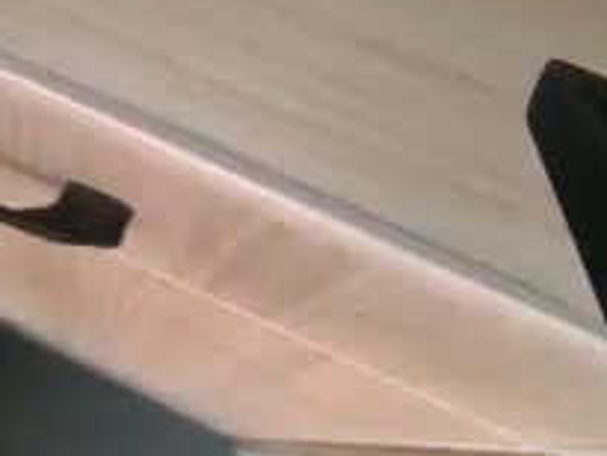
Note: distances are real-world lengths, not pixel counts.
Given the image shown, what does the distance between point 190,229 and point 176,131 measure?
2.43 inches

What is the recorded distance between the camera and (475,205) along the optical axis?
22.6 cm

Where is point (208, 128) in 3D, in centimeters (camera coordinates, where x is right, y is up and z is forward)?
(-2.1, 2.2, 21.5)

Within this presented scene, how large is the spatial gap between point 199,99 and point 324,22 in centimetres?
3.4

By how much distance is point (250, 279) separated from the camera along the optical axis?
1.007 ft

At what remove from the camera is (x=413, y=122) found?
22.6cm

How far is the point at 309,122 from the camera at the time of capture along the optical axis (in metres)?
0.22

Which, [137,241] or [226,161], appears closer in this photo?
[226,161]

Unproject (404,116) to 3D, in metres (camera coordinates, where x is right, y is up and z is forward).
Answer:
(0.021, 0.025, 0.225)

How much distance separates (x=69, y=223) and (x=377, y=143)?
11.3 centimetres

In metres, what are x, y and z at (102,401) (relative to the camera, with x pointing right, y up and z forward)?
(-0.225, -0.194, 1.084)

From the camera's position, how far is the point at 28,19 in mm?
209

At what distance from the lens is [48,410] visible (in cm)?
106.6

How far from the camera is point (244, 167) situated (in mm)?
216

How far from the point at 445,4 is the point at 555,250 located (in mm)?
60

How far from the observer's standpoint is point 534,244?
0.23 meters

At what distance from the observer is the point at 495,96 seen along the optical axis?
0.23m

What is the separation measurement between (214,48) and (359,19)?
3.4 cm
